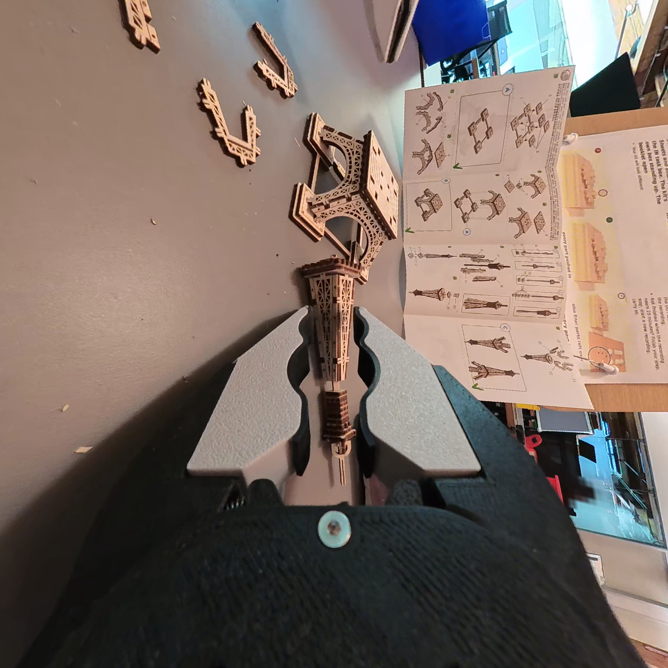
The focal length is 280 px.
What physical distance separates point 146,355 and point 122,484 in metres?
0.044

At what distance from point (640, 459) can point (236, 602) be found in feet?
23.117

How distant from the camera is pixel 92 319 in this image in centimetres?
8.1

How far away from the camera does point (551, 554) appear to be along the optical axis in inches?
1.97

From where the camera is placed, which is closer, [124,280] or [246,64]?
[124,280]

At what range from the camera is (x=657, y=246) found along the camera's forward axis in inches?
11.81

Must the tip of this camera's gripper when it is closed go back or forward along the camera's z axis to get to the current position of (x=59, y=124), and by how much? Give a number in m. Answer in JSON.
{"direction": "back", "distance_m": 0.073}

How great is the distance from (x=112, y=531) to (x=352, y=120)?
0.292 meters

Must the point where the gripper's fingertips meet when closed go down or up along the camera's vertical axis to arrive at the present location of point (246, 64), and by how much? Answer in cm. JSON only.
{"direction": "up", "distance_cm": 12.2}

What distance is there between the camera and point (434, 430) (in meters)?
0.072

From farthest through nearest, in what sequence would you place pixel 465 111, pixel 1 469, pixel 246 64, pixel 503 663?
1. pixel 465 111
2. pixel 246 64
3. pixel 1 469
4. pixel 503 663

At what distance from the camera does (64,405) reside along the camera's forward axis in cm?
7.4

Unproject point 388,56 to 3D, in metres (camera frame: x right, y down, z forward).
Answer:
(0.031, -0.160, 0.162)

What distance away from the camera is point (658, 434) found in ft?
15.074

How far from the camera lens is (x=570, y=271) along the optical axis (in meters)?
0.308

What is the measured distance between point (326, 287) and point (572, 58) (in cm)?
732.8

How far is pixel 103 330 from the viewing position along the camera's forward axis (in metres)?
0.083

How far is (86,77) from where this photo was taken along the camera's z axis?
0.086 meters

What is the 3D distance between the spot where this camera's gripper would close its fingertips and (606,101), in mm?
2084

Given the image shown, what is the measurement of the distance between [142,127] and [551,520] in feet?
0.524

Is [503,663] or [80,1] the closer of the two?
[503,663]

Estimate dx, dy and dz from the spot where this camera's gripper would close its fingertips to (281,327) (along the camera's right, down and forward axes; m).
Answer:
(-0.021, 0.012, -0.040)

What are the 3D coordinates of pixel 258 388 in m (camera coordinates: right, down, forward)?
(-0.023, 0.016, 0.084)

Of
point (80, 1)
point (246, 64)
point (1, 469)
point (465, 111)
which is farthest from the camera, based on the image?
point (465, 111)

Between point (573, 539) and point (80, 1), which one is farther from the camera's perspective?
point (80, 1)

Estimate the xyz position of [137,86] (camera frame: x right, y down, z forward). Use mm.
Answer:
(-69, -87, 98)

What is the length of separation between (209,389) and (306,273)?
0.091 metres
